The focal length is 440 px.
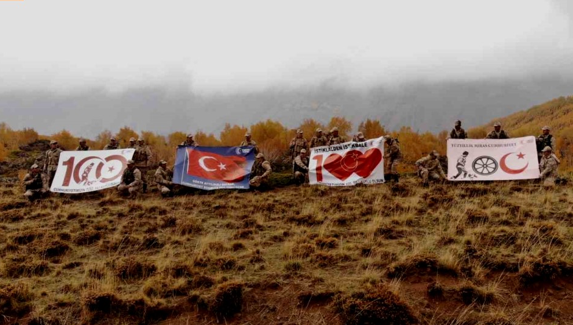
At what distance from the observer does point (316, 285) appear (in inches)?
271

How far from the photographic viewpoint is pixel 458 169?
50.1ft

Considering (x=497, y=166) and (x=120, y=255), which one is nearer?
(x=120, y=255)

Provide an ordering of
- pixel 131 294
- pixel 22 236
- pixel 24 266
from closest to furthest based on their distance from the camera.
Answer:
pixel 131 294, pixel 24 266, pixel 22 236

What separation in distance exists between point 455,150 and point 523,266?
30.3 feet

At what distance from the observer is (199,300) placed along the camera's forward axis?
6.59m

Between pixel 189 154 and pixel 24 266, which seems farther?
pixel 189 154

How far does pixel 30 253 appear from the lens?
910 centimetres

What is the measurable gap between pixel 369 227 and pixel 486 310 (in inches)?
151

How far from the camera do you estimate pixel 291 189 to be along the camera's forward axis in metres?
15.6

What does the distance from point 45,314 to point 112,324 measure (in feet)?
3.34

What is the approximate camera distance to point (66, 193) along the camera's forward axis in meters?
15.6

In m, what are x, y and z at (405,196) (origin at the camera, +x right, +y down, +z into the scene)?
(3.69, 1.04, 13.44)

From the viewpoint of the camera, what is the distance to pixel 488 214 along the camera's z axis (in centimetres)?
1010

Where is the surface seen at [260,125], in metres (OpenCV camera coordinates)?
(-2.26, -3.26, 39.25)

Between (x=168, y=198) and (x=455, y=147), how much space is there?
1028 cm

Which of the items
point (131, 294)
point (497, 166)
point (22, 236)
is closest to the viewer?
point (131, 294)

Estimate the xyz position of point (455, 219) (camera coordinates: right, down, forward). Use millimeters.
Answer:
(3943, 1320, 10018)

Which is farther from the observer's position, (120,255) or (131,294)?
(120,255)

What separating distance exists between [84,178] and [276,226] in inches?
344

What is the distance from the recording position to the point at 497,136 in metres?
16.1

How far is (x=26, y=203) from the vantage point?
14.8 metres

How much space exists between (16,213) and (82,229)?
359 cm
